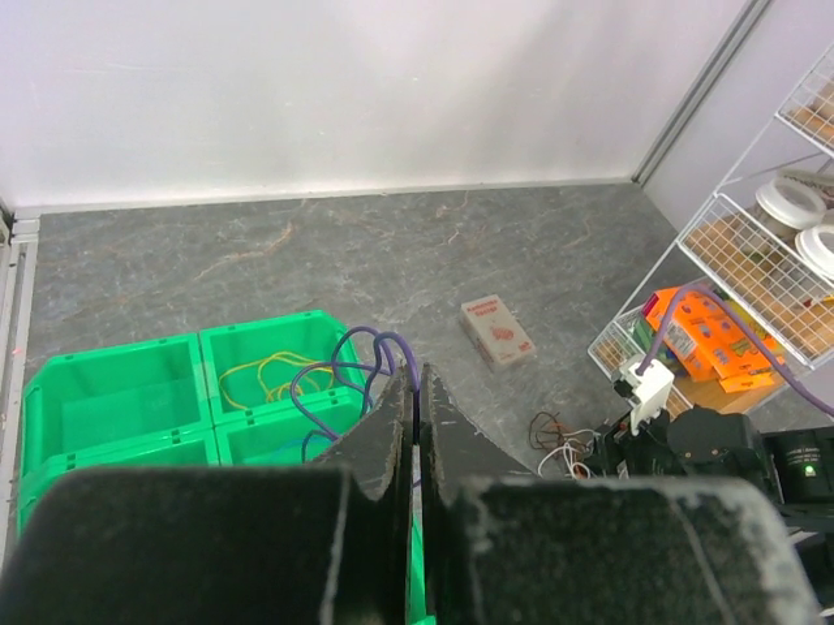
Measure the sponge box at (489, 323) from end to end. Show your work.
Physical span: about 11.1 cm
Edges: (474, 301), (516, 362)
Span in the image = sqrt((516 - 474)^2 + (362 - 301)^2) = 74 px
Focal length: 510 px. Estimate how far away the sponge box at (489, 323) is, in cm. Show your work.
Depth = focal length * physical span / span in the image = 510 * 11.1 / 74 = 76.5 cm
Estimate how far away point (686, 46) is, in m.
0.90
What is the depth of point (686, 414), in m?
0.48
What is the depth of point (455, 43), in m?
0.75
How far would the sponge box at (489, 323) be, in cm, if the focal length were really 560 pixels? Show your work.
Depth = focal length * physical span / span in the image = 560 * 11.1 / 74 = 84.0 cm
